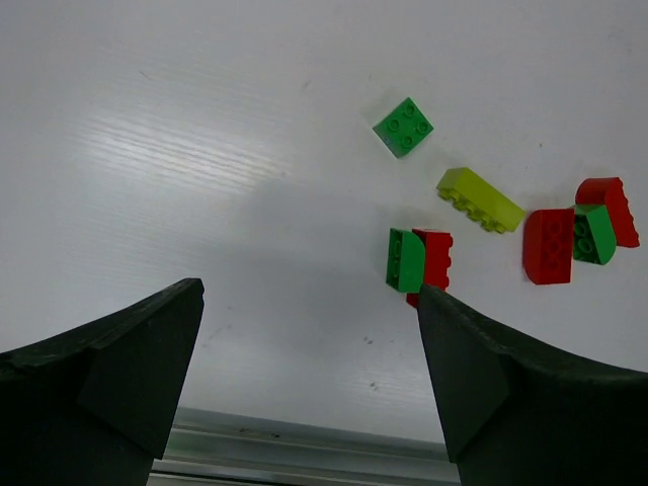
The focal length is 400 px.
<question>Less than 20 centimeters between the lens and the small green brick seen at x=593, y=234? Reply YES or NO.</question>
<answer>NO</answer>
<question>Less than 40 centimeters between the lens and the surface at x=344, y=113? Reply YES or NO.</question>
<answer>YES</answer>
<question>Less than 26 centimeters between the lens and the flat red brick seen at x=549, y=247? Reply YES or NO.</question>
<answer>NO</answer>
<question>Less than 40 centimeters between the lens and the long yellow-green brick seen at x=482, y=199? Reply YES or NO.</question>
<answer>YES</answer>
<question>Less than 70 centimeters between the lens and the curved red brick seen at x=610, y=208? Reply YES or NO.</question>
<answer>YES</answer>
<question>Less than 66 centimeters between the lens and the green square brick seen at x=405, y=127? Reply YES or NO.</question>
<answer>YES</answer>
